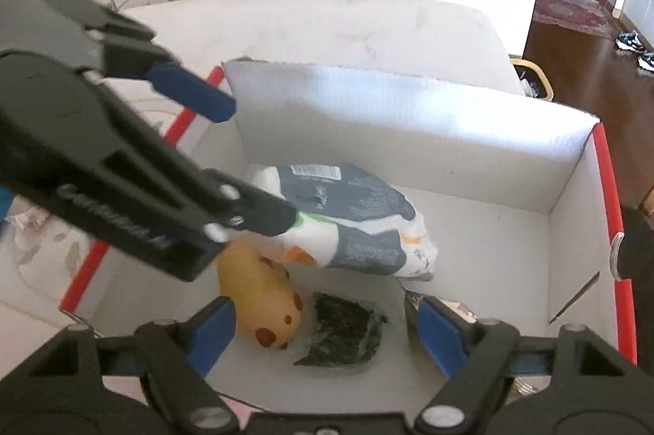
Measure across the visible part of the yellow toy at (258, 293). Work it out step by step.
Physical size ≈ 7.1 cm
Edge pixels: (231, 244), (287, 344)
Size in the image = √((287 − 231)² + (344 − 244)²) = 115 px
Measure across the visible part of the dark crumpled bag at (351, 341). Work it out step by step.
Physical size ≈ 4.1 cm
Edge pixels: (314, 330), (377, 349)
Size in the image = √((377 − 314)² + (349 − 330)²) = 66 px
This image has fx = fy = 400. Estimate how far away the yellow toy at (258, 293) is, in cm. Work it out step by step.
Depth = focal length × physical size ÷ size in the image = 400 × 7.1 ÷ 115 = 24.7 cm
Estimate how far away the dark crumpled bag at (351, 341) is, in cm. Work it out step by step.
Depth = focal length × physical size ÷ size in the image = 400 × 4.1 ÷ 66 = 24.8 cm
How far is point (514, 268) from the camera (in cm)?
26.8
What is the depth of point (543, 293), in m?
0.253
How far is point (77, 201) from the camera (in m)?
0.086
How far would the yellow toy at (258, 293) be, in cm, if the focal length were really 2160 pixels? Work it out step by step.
Depth = focal length × physical size ÷ size in the image = 2160 × 7.1 ÷ 115 = 133.4 cm
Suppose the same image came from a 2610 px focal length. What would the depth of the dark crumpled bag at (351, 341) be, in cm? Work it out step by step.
Depth = focal length × physical size ÷ size in the image = 2610 × 4.1 ÷ 66 = 162.1 cm
